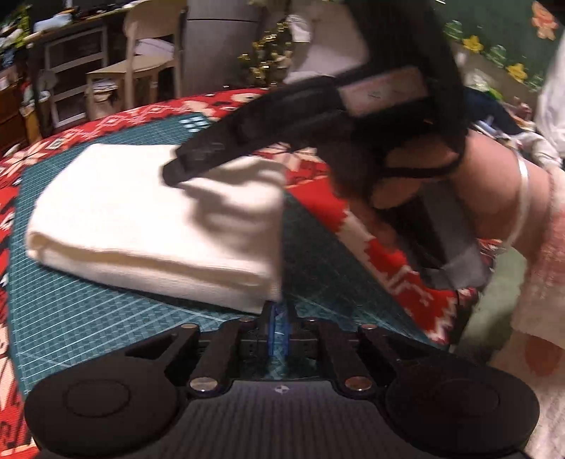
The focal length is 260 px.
The distance of the surface at [291, 367] from the surface at [128, 143] is about 338 mm.
Depth-wise, of the surface at [291, 367] and the surface at [328, 133], the nearer is the surface at [328, 133].
The depth of the surface at [273, 253] is 168 mm.
